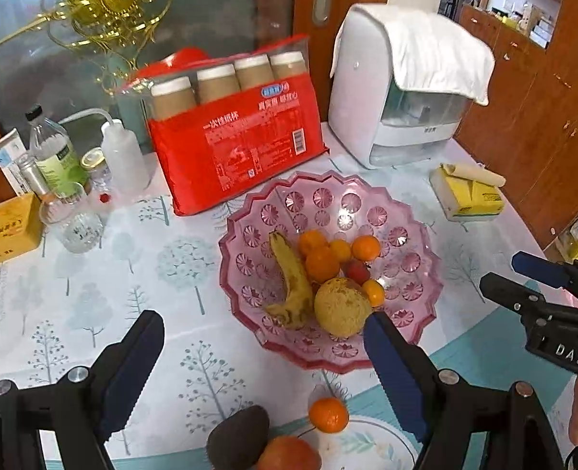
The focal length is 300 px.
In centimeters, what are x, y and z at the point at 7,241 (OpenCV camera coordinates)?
(-46.9, 1.0, 32.7)

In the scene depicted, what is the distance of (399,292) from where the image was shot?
359mm

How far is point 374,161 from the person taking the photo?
52.1cm

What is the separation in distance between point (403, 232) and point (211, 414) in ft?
1.11

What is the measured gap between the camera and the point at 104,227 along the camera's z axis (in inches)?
16.15

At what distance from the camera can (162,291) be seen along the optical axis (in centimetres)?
36.1

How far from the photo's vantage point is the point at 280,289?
371 mm

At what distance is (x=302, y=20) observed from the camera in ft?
1.43

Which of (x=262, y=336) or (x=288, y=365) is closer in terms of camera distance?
(x=262, y=336)

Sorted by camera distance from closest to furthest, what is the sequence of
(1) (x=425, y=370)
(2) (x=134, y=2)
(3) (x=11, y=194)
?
(1) (x=425, y=370) < (2) (x=134, y=2) < (3) (x=11, y=194)

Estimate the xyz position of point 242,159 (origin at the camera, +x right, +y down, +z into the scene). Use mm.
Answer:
(-66, -110, 417)

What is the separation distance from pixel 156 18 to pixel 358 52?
13.00 inches

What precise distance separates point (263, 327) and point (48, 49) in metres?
0.55

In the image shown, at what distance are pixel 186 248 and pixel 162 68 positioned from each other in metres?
0.26

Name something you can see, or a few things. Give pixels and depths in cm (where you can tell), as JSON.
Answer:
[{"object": "yellow tissue pack", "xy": [469, 194], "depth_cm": 45.6}, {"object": "yellow box", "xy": [4, 231]}, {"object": "small red fruit", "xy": [357, 270], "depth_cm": 37.2}, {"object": "red apple", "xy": [288, 465], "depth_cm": 21.1}, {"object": "yellow pear", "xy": [341, 307], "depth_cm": 30.2}, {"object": "pink glass fruit bowl", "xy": [406, 218]}]

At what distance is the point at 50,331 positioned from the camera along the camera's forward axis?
298 millimetres

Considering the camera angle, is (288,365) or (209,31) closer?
(288,365)

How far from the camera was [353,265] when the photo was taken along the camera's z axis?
379 mm
